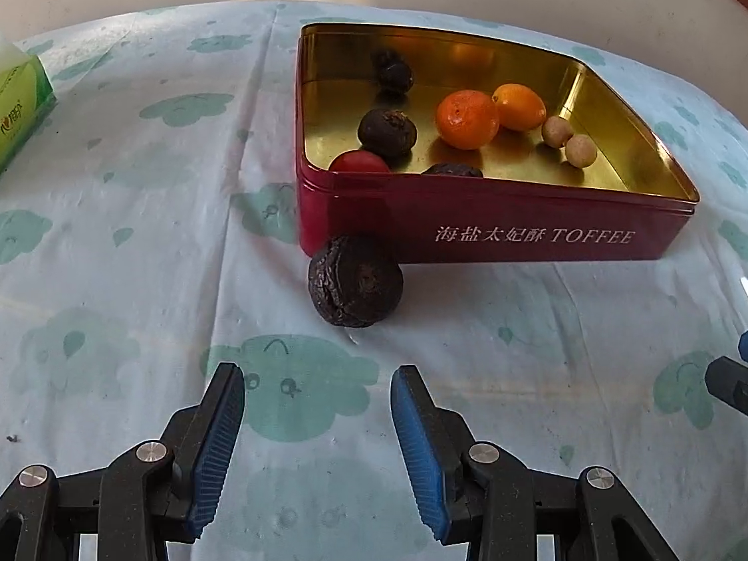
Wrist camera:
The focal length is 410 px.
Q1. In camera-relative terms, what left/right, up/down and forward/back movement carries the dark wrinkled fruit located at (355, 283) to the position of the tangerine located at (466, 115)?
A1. 0.076m to the right, 0.097m up, 0.069m forward

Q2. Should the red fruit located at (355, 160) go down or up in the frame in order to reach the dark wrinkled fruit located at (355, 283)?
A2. down

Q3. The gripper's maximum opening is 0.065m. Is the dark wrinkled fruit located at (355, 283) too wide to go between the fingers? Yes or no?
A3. no

